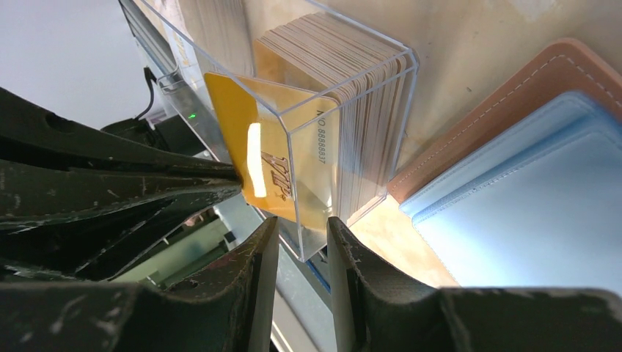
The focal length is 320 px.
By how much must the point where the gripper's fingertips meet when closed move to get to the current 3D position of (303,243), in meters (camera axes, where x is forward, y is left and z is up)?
(0.004, 0.000, -0.011)

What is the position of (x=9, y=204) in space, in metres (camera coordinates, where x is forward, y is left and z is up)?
(0.082, 0.079, -0.007)

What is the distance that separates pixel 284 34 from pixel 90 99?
2.250 feet

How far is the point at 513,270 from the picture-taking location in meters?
0.120

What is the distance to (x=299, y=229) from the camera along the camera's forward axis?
14.6cm

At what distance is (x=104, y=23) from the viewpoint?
0.567 m

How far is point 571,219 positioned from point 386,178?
8.0 cm

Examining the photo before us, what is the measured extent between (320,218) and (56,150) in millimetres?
104

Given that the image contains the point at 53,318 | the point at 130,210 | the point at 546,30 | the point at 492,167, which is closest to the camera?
the point at 53,318

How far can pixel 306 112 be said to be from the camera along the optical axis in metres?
0.104

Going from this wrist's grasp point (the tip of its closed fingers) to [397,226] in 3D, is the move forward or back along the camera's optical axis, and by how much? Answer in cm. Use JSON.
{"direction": "forward", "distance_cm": 4.2}

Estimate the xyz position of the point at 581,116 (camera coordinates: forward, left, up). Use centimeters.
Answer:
(7.7, -6.6, 1.5)

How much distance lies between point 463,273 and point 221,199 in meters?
0.120

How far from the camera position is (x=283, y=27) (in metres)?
0.132

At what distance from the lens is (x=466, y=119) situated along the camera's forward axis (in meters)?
0.110

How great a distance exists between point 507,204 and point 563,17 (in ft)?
0.188

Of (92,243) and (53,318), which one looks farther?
(92,243)

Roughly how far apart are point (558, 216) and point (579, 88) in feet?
0.136

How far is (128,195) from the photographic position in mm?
113

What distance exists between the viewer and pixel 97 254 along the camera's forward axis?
0.130 m

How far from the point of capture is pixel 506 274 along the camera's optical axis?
124 mm

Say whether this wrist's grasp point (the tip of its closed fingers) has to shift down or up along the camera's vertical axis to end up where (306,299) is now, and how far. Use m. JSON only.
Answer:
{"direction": "down", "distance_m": 0.172}

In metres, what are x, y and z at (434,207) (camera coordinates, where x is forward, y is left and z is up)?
(0.138, -0.054, -0.013)

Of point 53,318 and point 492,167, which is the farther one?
point 492,167

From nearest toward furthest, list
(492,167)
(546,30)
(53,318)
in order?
(53,318) < (546,30) < (492,167)

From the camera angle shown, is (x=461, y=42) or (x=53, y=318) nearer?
(x=53, y=318)

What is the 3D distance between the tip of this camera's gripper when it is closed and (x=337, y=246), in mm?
45
